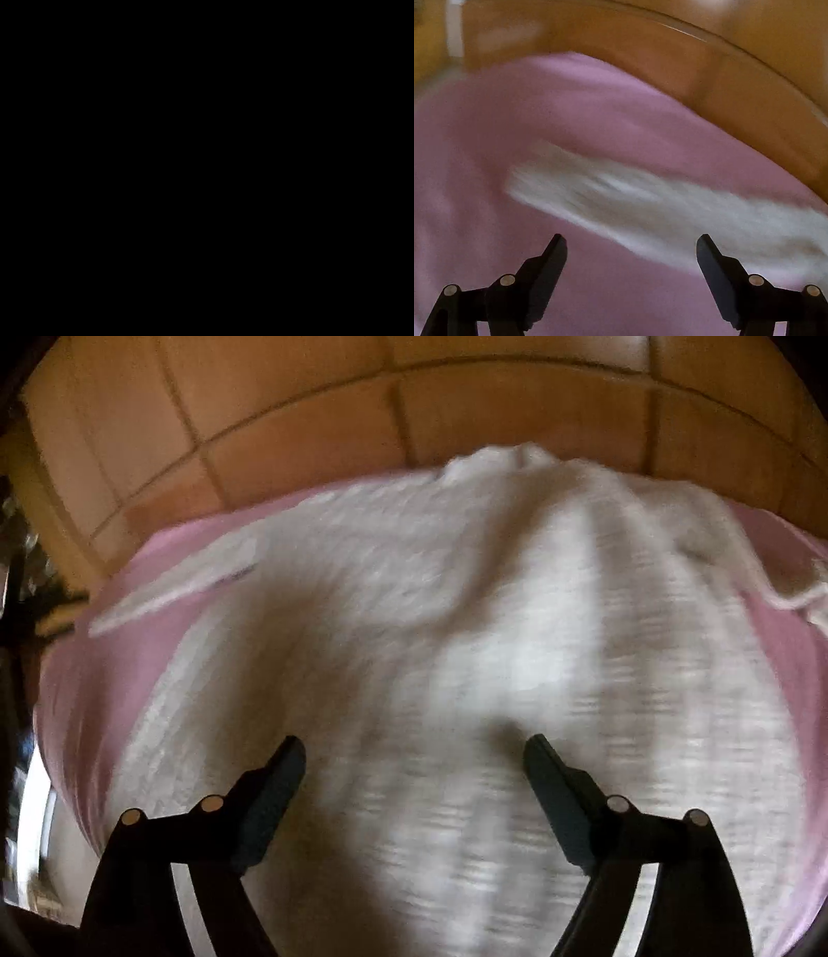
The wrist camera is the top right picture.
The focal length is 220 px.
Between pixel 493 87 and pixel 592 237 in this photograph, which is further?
pixel 493 87

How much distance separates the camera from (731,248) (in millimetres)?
219

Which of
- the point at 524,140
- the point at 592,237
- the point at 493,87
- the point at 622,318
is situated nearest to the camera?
the point at 622,318

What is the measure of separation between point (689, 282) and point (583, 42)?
1.670 ft

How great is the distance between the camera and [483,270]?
151mm

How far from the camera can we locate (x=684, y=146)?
32.1cm

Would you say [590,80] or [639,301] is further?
[590,80]

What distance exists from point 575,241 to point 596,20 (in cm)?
44.1

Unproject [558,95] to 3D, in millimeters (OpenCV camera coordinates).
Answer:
(-107, -123, 339)

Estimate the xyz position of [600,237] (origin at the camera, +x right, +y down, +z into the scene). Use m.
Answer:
(-0.021, 0.068, 0.203)

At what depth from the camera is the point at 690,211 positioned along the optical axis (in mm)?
242

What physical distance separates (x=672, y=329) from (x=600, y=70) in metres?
0.450

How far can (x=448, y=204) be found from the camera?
0.589 feet

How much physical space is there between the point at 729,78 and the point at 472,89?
1.612 feet

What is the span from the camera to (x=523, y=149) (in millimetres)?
251

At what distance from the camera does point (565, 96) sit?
0.341 metres

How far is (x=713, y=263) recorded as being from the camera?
0.086 m

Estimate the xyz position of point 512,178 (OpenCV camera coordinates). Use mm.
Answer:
(-123, 10, 222)

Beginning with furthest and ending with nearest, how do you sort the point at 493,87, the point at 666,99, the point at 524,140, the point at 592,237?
1. the point at 666,99
2. the point at 493,87
3. the point at 524,140
4. the point at 592,237

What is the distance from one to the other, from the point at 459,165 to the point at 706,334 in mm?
337

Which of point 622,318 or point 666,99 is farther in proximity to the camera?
point 666,99

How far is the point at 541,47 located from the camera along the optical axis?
481mm
